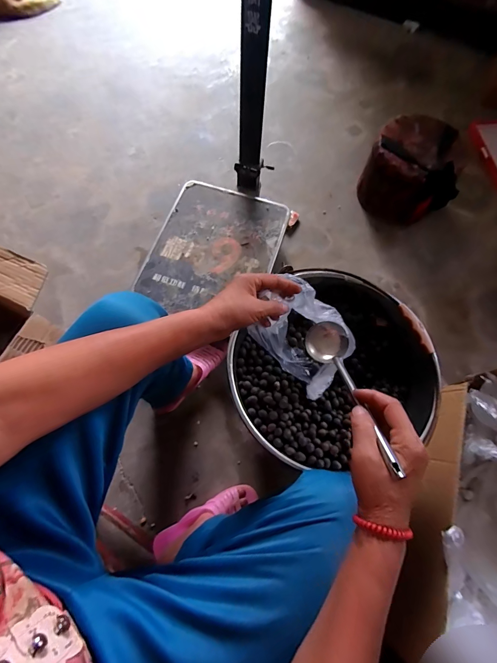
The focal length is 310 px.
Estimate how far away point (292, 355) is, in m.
0.431
